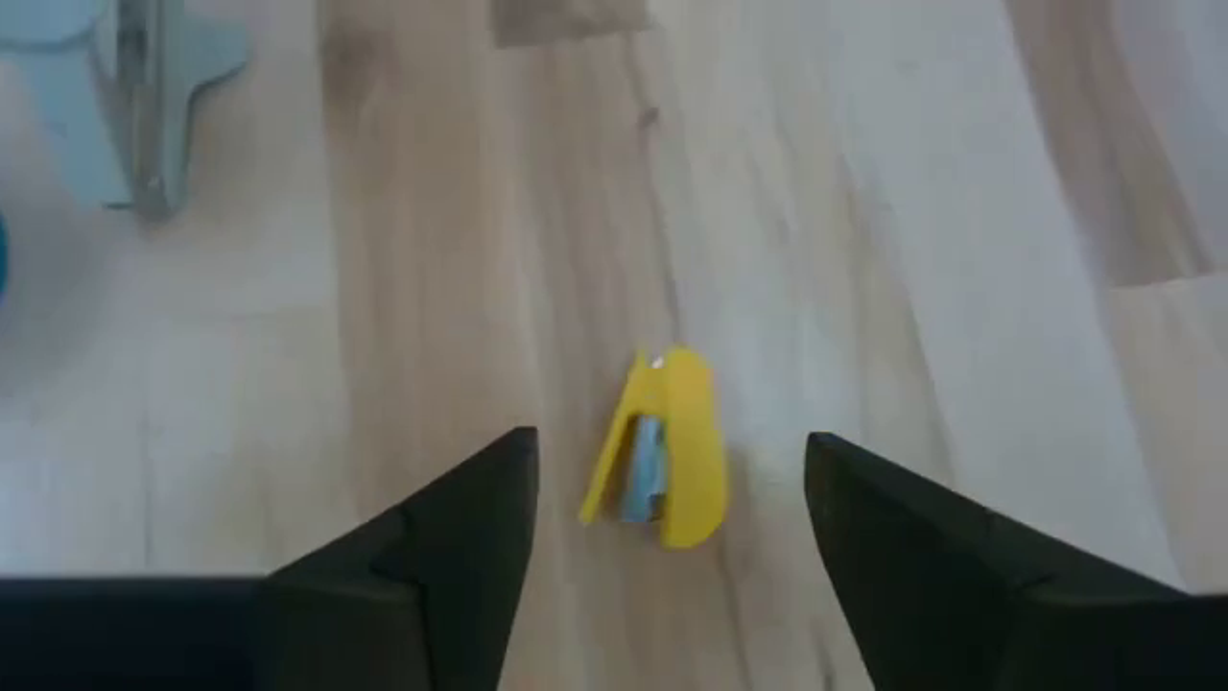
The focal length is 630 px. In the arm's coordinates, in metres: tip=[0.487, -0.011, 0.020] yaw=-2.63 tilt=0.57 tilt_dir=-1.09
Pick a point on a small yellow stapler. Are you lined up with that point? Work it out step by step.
Small yellow stapler: pixel (662, 467)
Spot straight below the gripper: (664, 457)
Error right in the picture: about -0.001 m
Error up in the picture: about -0.002 m
Picture right, in the arm's axes = (cos(yaw), sin(yaw)) = (cos(-2.63), sin(-2.63)) = (-0.872, -0.490)
Picture up, in the arm's axes = (-sin(yaw), cos(yaw)) = (0.490, -0.872)
Move = error right * picture right + error up * picture up = -0.001 * (-0.872, -0.490) + (-0.002) * (0.490, -0.872) = (0.000, 0.002) m
New position = tip + move = (0.487, -0.011) + (0.000, 0.002) = (0.487, -0.009) m
Distance to move = sqrt(0.000^2 + 0.002^2) = 0.002 m
Lined up (within 0.02 m)? 0.002 < 0.02, so yes
